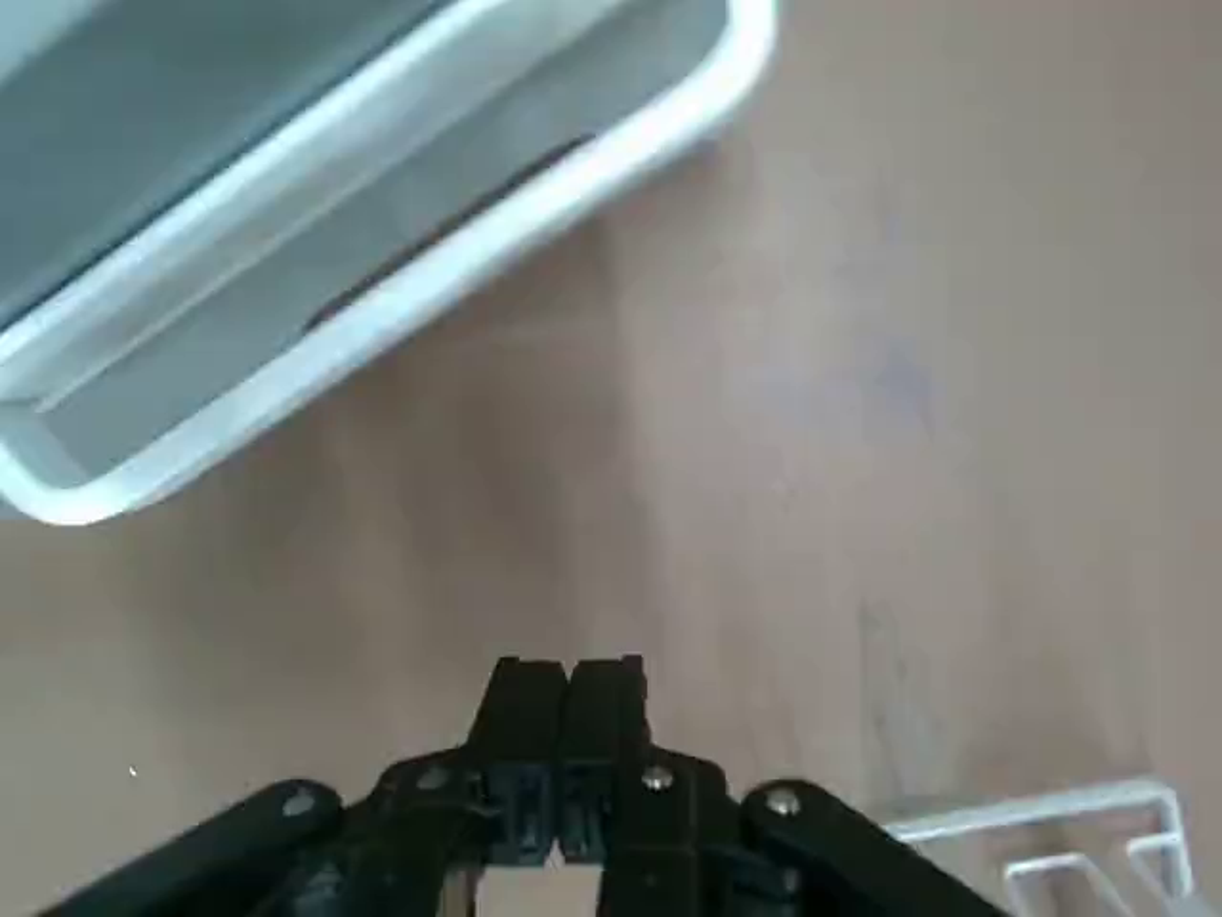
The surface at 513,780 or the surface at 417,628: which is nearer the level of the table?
surface at 417,628
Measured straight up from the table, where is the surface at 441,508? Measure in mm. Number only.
0
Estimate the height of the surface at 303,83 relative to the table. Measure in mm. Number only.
271
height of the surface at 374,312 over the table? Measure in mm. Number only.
258
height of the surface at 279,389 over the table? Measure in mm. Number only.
258
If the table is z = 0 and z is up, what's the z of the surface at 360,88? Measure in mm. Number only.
265
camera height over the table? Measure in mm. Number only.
387
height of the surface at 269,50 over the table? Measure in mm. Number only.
280
